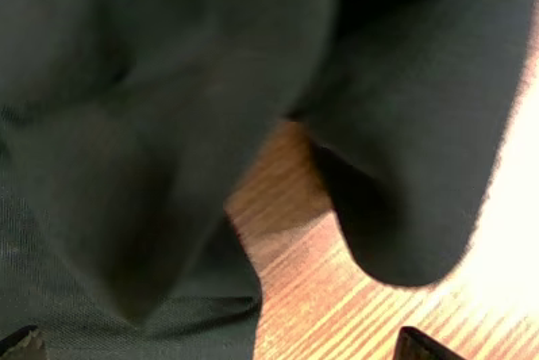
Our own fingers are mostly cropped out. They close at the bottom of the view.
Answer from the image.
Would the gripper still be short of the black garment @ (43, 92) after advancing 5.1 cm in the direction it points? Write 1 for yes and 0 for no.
1
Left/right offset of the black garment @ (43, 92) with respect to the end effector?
From here, 60 mm to the left.
